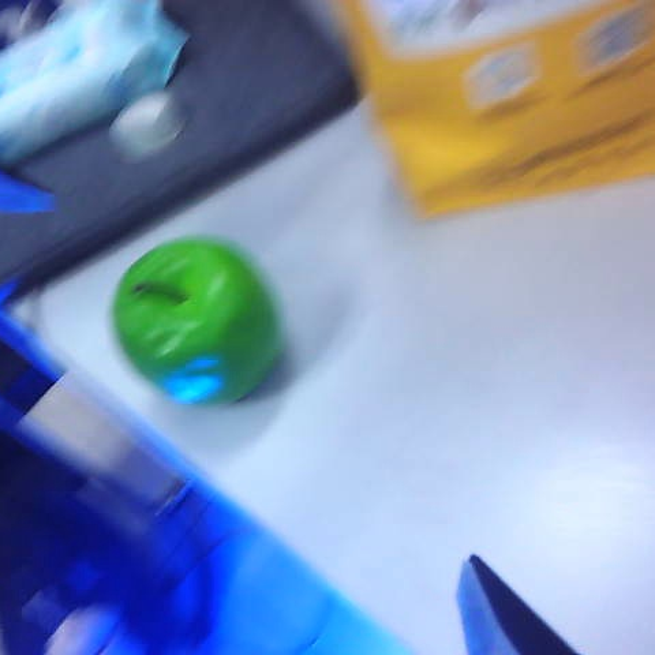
Before I do anything, I need to know how wide the apple is. (in centimeters) No need to be exact.

7

At which pixel can you see any bag, and how far away, in centimeters?

x=532, y=96, 25 cm

